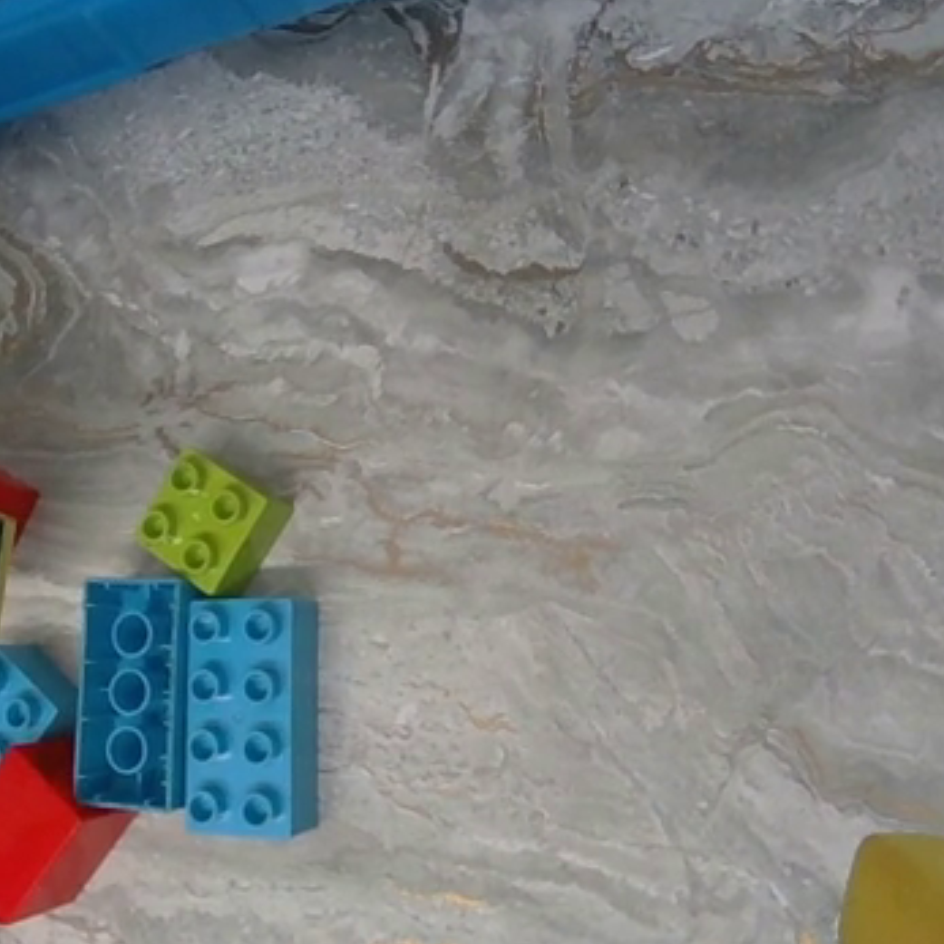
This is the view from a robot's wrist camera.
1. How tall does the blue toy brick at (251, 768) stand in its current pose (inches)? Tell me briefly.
Its top is 0.9 inches up.
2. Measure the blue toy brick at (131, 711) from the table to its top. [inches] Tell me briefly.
Its top is 0.9 inches up.
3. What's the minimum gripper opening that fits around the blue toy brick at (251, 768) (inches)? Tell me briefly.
Close to 1.4 inches.
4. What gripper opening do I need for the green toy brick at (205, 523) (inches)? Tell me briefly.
1.4 inches wide.
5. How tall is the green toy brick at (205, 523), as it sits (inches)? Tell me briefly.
I'd say 0.9 inches.
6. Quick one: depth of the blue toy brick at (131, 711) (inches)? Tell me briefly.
Somewhere near 11.7 inches.
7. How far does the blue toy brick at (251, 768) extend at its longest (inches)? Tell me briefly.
Approximately 2.4 inches.
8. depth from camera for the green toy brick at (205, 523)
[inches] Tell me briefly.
Somewhere near 11.8 inches.
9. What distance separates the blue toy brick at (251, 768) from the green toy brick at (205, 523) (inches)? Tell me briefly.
Just about 2.7 inches.
